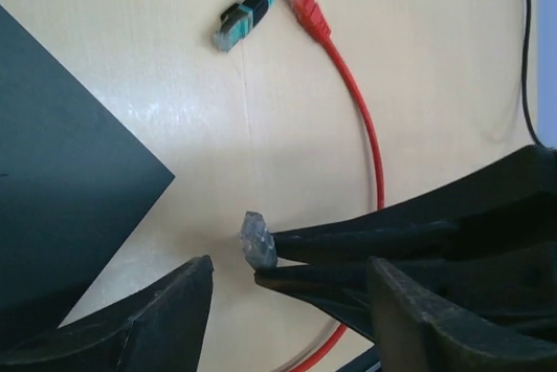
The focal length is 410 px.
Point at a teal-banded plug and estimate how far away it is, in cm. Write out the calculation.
Pixel: (243, 16)
Endpoints: (231, 6), (253, 27)
Apparent span = sqrt((253 - 231)^2 + (27 - 6)^2) = 30 px
Real span ≈ 1.5 cm
Distance from the camera = focal length * real span / apparent span = 410 * 1.5 / 30 = 20.5 cm
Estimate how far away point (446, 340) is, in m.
0.084
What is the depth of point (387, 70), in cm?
33.5
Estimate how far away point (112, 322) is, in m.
0.092
